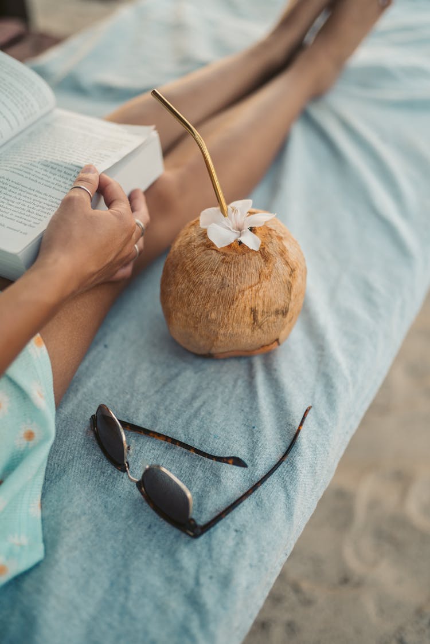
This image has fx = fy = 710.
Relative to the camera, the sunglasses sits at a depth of 58.6cm.
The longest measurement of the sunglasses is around 13.1cm.
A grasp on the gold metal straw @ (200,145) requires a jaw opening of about 0.6cm.
